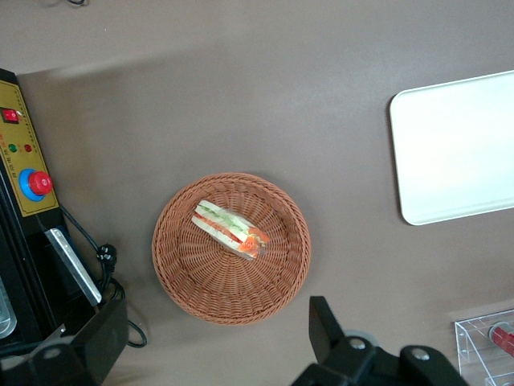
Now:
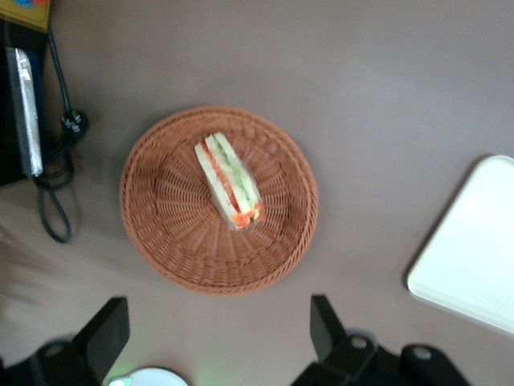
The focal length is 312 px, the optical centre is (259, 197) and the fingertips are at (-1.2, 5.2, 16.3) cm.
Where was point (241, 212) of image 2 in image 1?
[243, 241]
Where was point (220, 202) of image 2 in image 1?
[226, 244]
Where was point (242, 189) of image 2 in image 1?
[235, 226]
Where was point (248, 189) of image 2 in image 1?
[238, 224]
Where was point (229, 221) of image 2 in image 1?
[244, 255]
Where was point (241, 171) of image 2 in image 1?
[228, 215]
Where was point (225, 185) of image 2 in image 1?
[223, 231]
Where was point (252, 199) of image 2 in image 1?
[244, 229]
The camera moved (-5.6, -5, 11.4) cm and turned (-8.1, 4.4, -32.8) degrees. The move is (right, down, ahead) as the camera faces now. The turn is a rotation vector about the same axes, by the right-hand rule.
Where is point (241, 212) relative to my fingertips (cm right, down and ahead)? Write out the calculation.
In image 1: (243, 241)
Lens distortion: small
Without the rotation = (243, 241) rotated by (8.1, -4.4, 32.8) degrees = (211, 177)
Disparity in y = 177 - 212 = -35 px
Pixels from centre = 177 - 197 = -20 px
Depth = (focal length * move down - pixels from centre * move ahead) / disparity = (312 * (-5) - (-20) * 11.4) / (-35) = (-1560 - (-228)) / (-35) = -1332 / (-35) = 38.1 cm
Right of the camera = (x - centre x) * depth / focal length = (241 - 259) * 38.1 / 312 = -2.2 cm
Down from the camera = (y - centre y) * depth / focal length = (212 - 197) * 38.1 / 312 = 1.8 cm
From the fingertips = (right, down, depth) - fingertips = (-2.2, 1.8, 38.1) - (-1.2, 5.2, 16.3) = (-1.0, -3.4, 21.8) cm
Would closing now pinch that exact spot? no
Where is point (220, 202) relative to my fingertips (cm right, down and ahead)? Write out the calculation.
In image 1: (226, 244)
Lens distortion: small
Without the rotation = (226, 244) rotated by (8.1, -4.4, 32.8) degrees = (195, 170)
Disparity in y = 170 - 202 = -32 px
Pixels from centre = 170 - 197 = -27 px
Depth = (focal length * move down - pixels from centre * move ahead) / disparity = (312 * (-5) - (-27) * 11.4) / (-32) = (-1560 - (-307.8)) / (-32) = -1252.2 / (-32) = 39.1 cm
Right of the camera = (x - centre x) * depth / focal length = (220 - 259) * 39.1 / 312 = -4.9 cm
Down from the camera = (y - centre y) * depth / focal length = (202 - 197) * 39.1 / 312 = 0.6 cm
From the fingertips = (right, down, depth) - fingertips = (-4.9, 0.6, 39.1) - (-1.2, 5.2, 16.3) = (-3.7, -4.6, 22.8) cm
Would closing now pinch that exact spot? no
